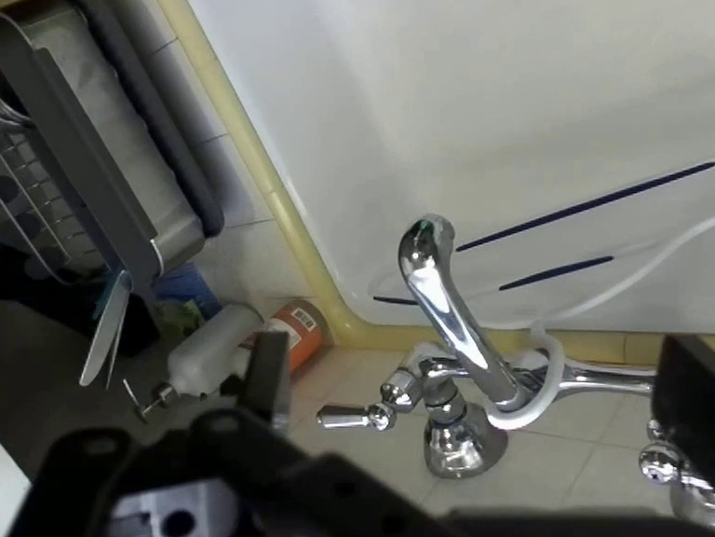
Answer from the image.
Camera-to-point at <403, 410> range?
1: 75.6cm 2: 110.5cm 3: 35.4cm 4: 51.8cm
4
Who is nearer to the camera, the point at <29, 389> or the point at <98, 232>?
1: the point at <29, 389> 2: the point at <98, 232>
2
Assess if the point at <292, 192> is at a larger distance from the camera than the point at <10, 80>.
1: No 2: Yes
2
